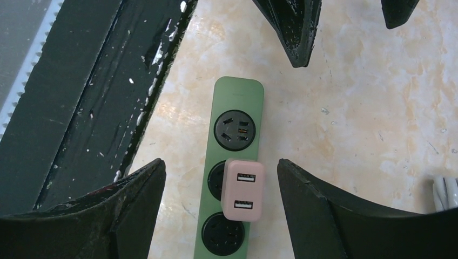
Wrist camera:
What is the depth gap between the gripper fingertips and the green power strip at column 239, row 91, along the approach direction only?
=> Still 82 millimetres.
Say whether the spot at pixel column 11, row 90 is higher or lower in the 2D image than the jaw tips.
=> In the 2D image, the spot at pixel column 11, row 90 appears higher than the jaw tips.
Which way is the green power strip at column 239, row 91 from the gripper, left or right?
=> Looks like right.
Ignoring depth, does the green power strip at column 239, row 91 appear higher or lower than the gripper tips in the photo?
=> In the photo, the green power strip at column 239, row 91 appears higher than the gripper tips.
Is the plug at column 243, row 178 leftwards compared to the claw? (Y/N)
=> N
